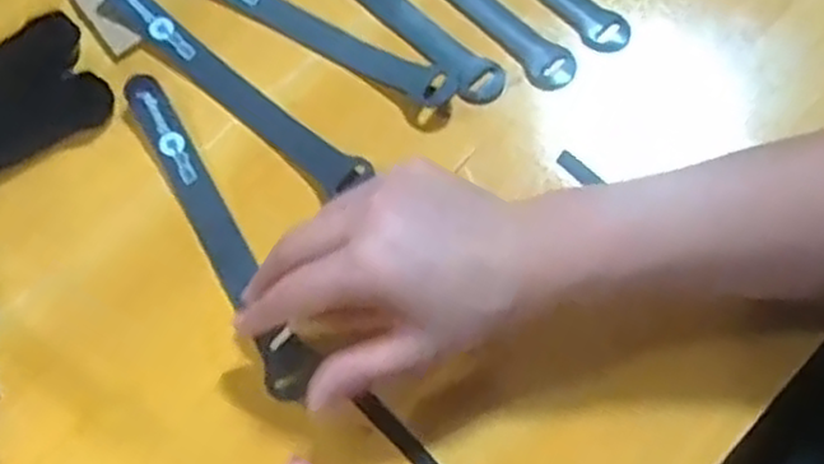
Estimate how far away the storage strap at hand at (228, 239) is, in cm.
42.7
